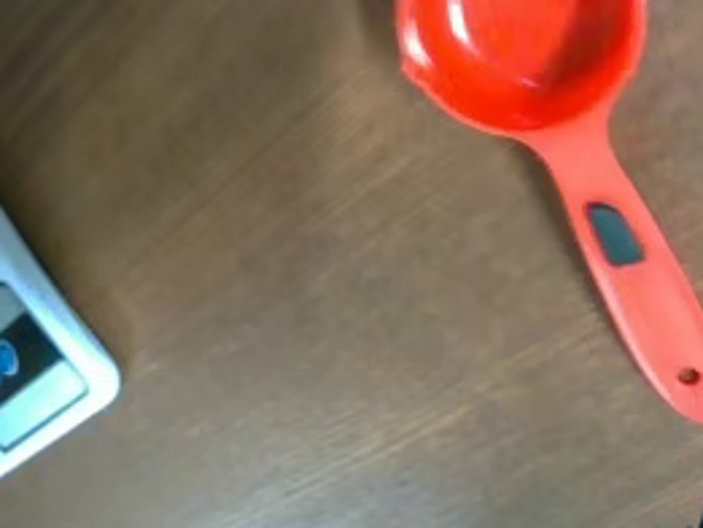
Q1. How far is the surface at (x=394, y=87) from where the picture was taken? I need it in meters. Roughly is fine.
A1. Around 0.26 meters.

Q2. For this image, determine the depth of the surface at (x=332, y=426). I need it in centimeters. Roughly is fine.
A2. 31 centimeters or so.

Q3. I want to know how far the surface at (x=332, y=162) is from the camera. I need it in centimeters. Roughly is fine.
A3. Somewhere near 28 centimeters.

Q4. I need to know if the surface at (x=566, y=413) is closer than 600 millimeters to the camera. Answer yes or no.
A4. yes

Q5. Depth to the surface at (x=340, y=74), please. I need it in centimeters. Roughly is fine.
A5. Maybe 27 centimeters.

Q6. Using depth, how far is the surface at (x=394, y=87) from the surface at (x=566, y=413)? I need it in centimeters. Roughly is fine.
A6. Roughly 11 centimeters.

